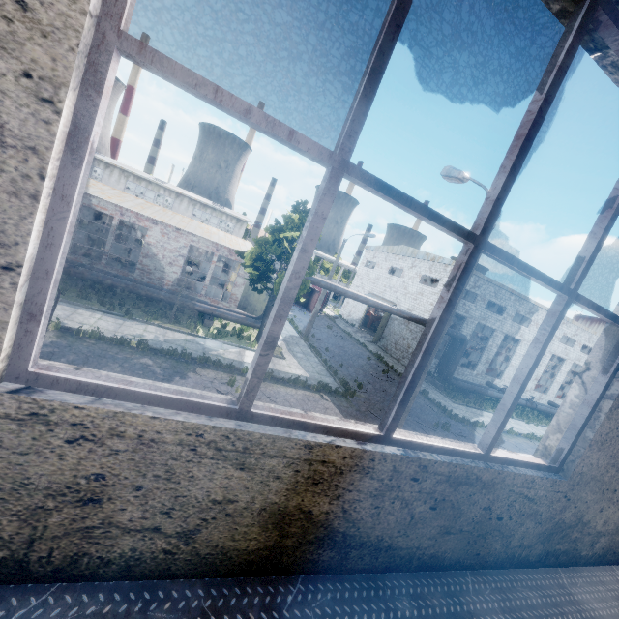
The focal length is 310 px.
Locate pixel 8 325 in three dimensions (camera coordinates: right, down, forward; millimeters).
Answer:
(-1069, 57, 1099)

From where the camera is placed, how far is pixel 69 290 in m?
16.5

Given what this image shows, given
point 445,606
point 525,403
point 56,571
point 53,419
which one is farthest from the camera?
point 525,403

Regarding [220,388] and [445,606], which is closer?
[445,606]

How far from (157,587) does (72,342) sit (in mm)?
13194

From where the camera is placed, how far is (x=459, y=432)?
746 inches

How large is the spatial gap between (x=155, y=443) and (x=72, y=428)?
32cm

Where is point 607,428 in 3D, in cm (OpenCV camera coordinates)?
(244, 98, 253)

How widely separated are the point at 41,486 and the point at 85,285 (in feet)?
63.0

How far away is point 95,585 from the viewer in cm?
147

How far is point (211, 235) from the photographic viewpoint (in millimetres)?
22750

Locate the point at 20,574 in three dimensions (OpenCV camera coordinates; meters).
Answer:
(-1.27, 1.16, 1.36)

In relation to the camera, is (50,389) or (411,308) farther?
(411,308)

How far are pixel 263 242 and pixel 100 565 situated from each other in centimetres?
1728

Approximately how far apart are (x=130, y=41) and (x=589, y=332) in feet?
169

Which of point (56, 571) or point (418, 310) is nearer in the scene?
point (56, 571)

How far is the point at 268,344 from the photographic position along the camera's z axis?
58.9 inches

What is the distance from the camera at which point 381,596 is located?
6.47 ft

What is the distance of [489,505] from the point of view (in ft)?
7.57

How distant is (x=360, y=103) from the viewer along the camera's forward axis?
4.35 ft

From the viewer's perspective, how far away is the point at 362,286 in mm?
44406

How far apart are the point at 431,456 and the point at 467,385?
30.0 meters

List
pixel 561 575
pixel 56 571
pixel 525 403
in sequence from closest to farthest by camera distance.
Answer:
pixel 56 571 → pixel 561 575 → pixel 525 403
